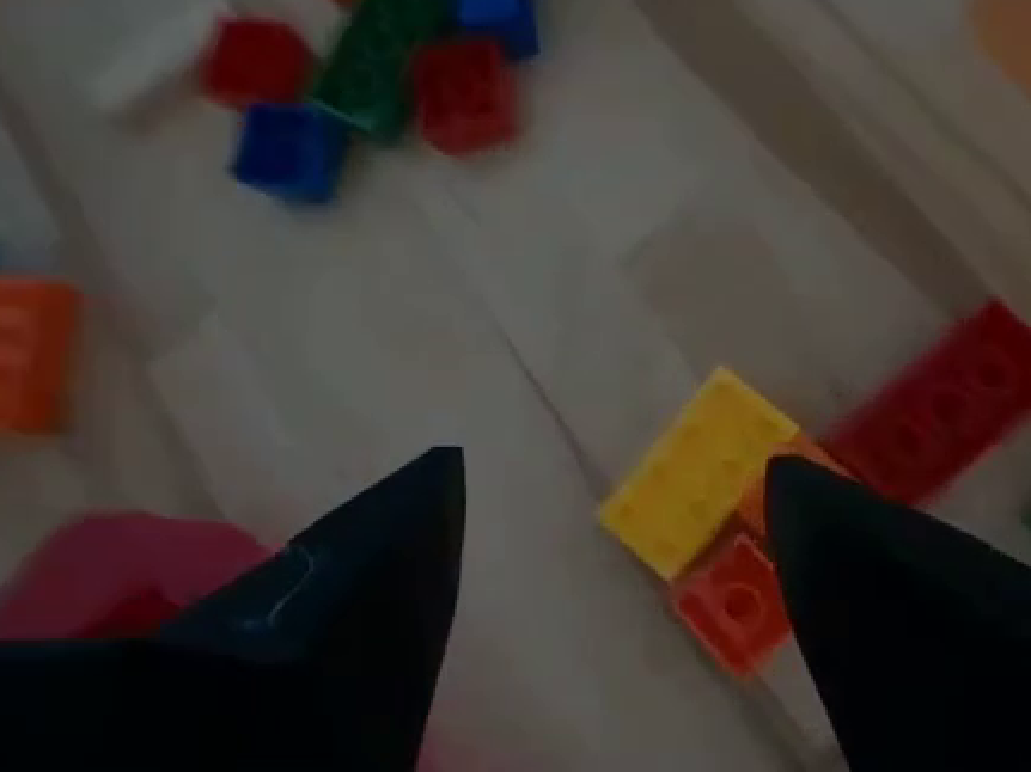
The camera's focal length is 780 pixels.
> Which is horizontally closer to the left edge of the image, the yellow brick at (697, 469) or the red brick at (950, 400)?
The yellow brick
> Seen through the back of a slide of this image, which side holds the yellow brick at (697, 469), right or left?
Left
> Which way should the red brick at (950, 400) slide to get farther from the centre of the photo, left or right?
Right
